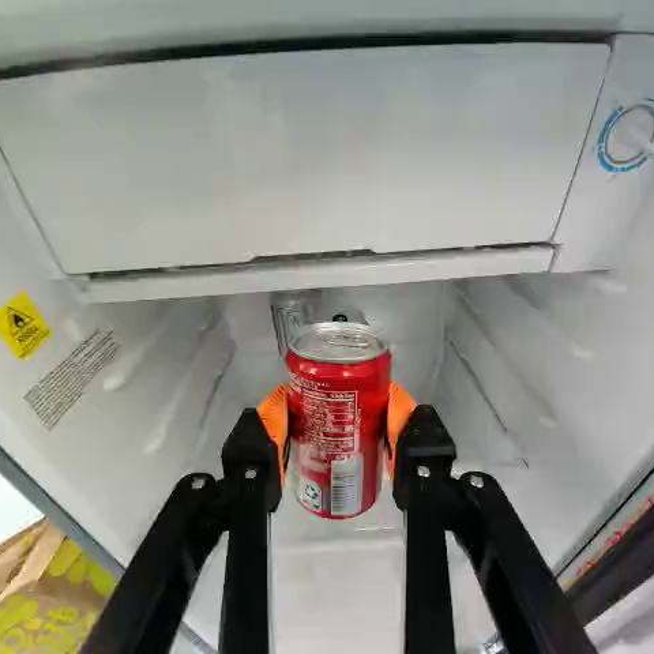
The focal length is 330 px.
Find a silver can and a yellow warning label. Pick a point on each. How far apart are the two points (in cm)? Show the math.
Silver can: pixel (290, 316), depth ~ 43.1 cm
Yellow warning label: pixel (19, 324), depth ~ 18.9 cm
Difference in the image plane ~ 13.0 cm
Depth difference = 43.1 - 18.9 = 24.2 cm
Straight-line distance = sqrt(difference in the image plane**2 + depth difference**2) = sqrt(13.0**2 + 24.2**2) = 27.5 cm
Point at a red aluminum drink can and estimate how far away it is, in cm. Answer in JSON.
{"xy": [338, 428], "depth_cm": 16.9}
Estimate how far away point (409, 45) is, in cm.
15.8
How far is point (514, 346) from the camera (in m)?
0.372
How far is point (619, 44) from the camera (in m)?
0.158
